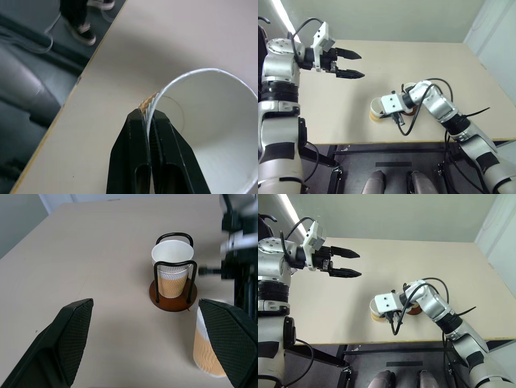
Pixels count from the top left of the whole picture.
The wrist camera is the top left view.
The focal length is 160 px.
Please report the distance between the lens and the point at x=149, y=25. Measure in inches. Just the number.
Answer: 9.5
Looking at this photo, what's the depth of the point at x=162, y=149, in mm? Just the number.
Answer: 61
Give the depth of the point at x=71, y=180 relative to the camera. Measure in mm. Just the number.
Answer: 155
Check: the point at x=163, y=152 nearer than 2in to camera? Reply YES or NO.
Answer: NO
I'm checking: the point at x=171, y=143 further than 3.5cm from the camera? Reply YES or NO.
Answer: YES
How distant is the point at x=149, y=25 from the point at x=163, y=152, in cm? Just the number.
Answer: 22.4
